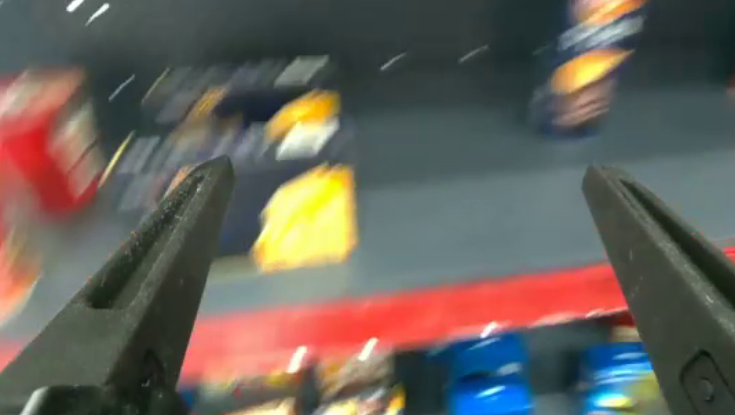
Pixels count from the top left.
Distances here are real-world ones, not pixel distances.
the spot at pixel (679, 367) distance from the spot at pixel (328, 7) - 46.9 cm
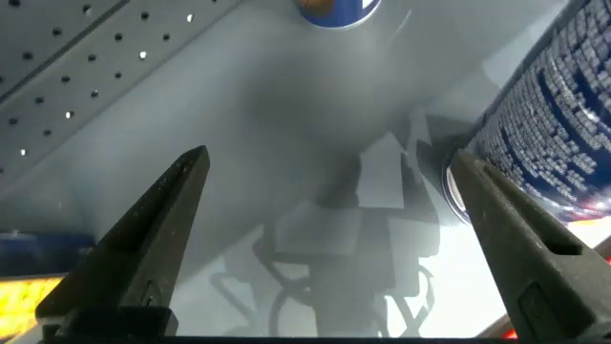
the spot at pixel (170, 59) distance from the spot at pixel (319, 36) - 11.5 cm
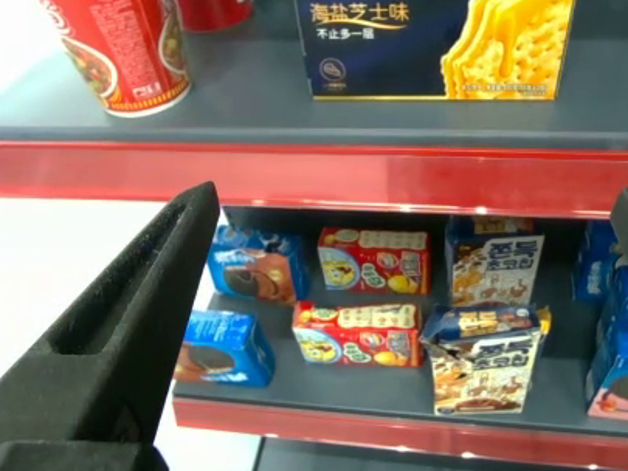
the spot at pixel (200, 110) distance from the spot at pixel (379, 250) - 34.8 cm
